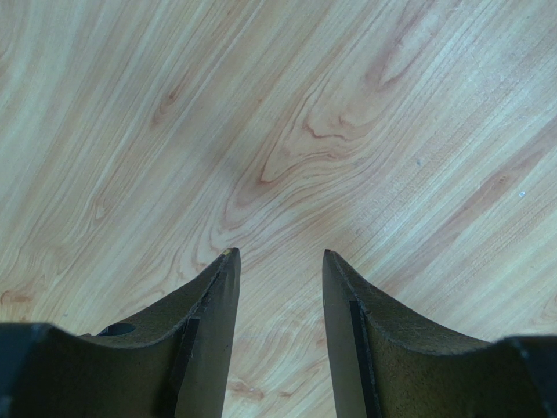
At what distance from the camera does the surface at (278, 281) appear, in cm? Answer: Measured from the camera, the surface at (278, 281) is 25.0 cm away.
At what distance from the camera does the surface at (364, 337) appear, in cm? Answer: Measured from the camera, the surface at (364, 337) is 7.2 cm away.
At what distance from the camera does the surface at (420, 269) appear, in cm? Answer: Measured from the camera, the surface at (420, 269) is 24.0 cm away.
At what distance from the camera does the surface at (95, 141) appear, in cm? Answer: Measured from the camera, the surface at (95, 141) is 21.9 cm away.
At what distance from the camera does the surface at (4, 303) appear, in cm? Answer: Measured from the camera, the surface at (4, 303) is 27.1 cm away.
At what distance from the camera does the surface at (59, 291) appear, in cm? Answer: Measured from the camera, the surface at (59, 291) is 26.4 cm away.
